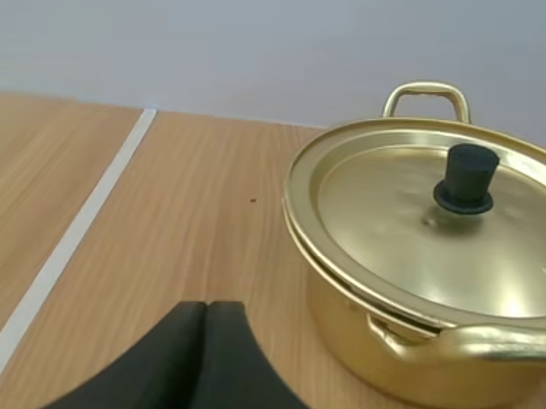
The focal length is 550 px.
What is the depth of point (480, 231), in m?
0.247
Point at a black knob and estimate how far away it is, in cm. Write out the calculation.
Location: (461, 194)
Edges: (461, 214), (470, 145)
Size in pixels = sqrt((470 - 461)**2 + (214 - 145)**2) = 70 px
Real size ~ 3.2 cm
Distance = focal length * real size / size in pixels = 550 * 3.2 / 70 = 25.1 cm
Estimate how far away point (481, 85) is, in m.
0.439
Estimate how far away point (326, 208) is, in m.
0.262
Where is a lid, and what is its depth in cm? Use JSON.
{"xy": [454, 224], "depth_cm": 24.9}
